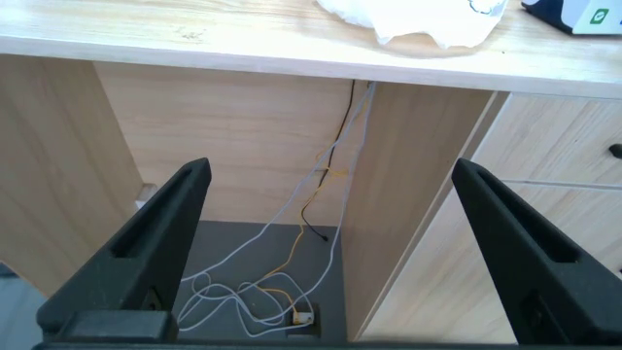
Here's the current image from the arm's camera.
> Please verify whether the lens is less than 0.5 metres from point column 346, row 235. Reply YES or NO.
NO
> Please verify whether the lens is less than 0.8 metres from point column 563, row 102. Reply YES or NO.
YES
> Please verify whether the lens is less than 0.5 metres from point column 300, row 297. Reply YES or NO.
NO
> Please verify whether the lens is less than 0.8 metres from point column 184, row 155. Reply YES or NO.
NO
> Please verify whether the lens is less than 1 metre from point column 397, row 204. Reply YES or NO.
YES
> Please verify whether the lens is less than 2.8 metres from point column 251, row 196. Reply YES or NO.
YES
